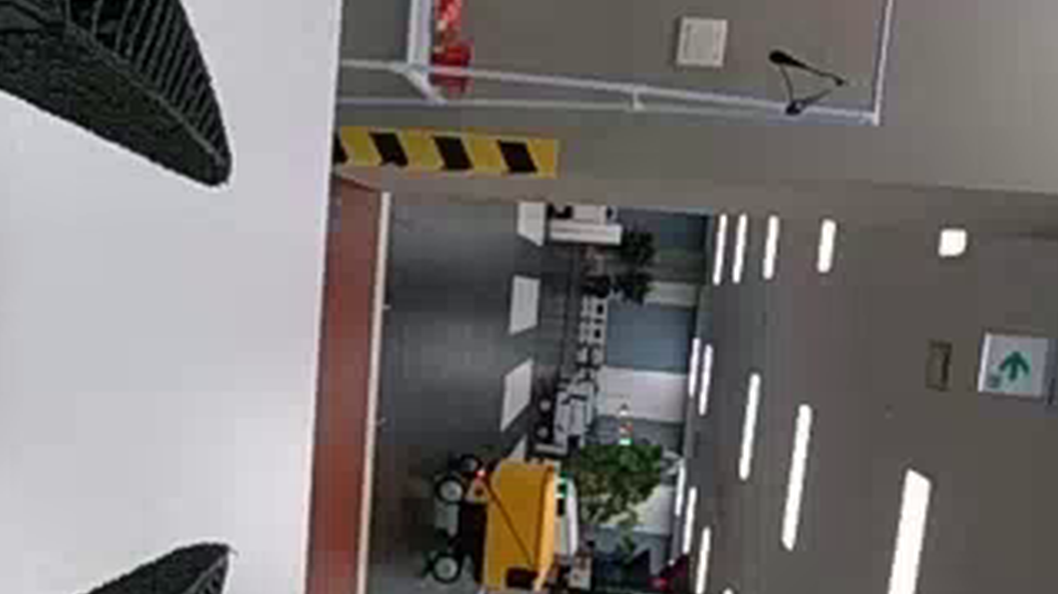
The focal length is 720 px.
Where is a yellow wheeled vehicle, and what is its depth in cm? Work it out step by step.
Location: (502, 496)
Edge pixels: (490, 585), (501, 463)
Size in pixels = √((501 - 490)² + (585 - 463)²) = 122 px
Real size ≈ 74.1 cm
Distance from the camera = focal length · real size / size in pixels = 720 · 74.1 / 122 = 437.3 cm
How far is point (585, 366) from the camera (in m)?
13.390
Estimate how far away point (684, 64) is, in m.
1.935
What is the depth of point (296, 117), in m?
0.454
